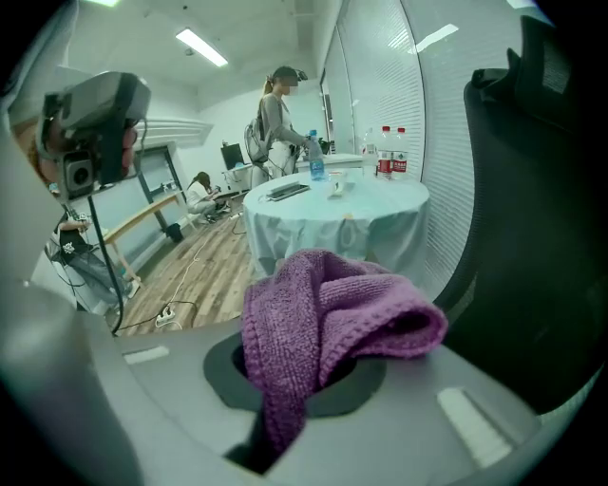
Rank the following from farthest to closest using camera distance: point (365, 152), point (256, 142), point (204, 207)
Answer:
point (204, 207) > point (256, 142) > point (365, 152)

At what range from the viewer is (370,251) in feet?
1.118

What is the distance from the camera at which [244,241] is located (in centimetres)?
166.3

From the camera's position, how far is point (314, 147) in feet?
1.884

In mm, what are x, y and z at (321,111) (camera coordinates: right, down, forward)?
(423, -2821, 2540)

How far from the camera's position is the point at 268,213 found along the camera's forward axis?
394 mm

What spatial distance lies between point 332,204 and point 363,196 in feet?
0.368

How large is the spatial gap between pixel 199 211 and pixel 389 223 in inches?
101.39

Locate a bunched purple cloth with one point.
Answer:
[323, 323]

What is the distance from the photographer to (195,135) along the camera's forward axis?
8.137ft

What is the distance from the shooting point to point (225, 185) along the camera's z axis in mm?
3265

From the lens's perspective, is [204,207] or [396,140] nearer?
[396,140]

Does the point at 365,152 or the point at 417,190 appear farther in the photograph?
the point at 365,152

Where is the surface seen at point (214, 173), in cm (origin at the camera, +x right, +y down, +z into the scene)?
(-222.3, -165.0, 309.0)

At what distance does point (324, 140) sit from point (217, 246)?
307.3 centimetres

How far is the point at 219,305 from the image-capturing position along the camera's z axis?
0.965m

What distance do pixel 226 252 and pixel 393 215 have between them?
1.639m

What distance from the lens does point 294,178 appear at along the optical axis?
28.31 inches
